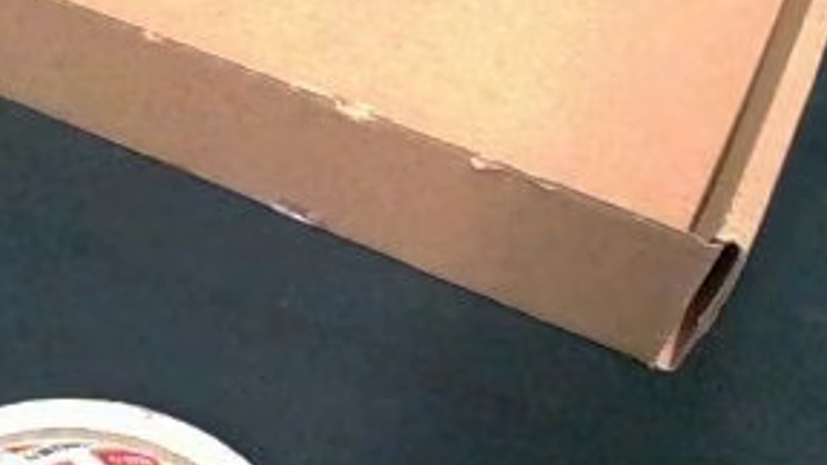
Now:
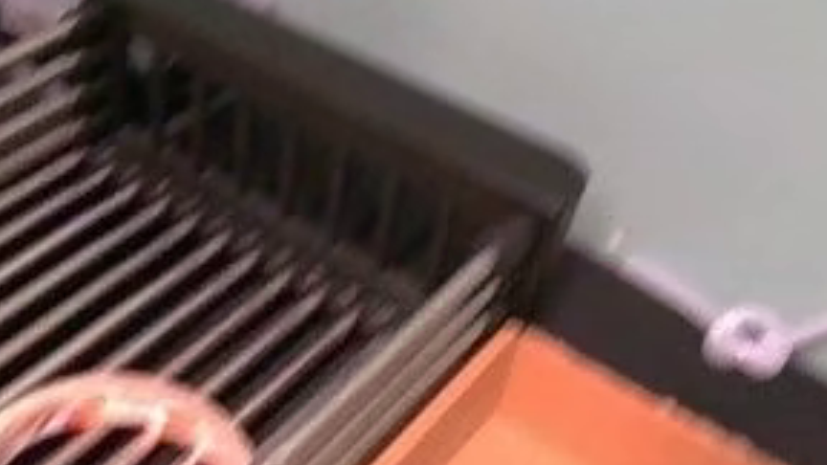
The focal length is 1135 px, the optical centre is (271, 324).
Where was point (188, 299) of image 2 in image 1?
out of view
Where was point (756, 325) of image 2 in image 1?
out of view
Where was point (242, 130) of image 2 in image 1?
out of view
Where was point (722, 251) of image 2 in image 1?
out of view
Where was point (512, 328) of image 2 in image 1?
out of view
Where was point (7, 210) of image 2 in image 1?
out of view
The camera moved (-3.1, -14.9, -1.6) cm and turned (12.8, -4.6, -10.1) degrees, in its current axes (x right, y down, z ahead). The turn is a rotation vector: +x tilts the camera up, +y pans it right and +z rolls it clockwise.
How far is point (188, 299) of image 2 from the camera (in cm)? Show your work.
In image 1: out of view, so can't triangulate
Depth by eye ≈ 42.5 cm
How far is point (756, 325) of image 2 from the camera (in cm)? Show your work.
In image 1: out of view, so can't triangulate
Depth by eye ≈ 43.0 cm
